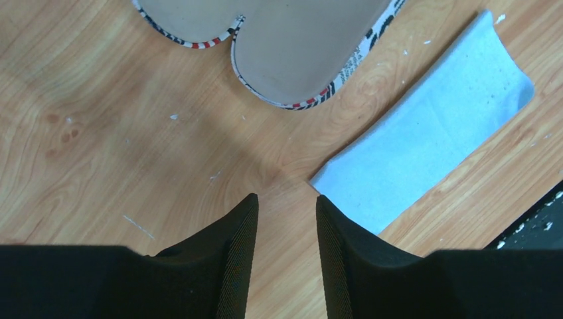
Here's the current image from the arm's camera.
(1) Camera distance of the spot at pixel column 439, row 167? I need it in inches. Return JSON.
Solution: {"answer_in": 7.5}
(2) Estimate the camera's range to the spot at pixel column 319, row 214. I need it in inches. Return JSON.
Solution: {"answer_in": 5.0}
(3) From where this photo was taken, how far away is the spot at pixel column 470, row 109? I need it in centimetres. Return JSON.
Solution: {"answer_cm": 18.1}
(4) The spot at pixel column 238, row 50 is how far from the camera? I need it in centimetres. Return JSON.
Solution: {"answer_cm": 13.4}
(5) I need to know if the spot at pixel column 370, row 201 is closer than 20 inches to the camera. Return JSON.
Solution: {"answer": true}
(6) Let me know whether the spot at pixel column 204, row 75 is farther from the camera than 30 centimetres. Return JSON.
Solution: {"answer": false}
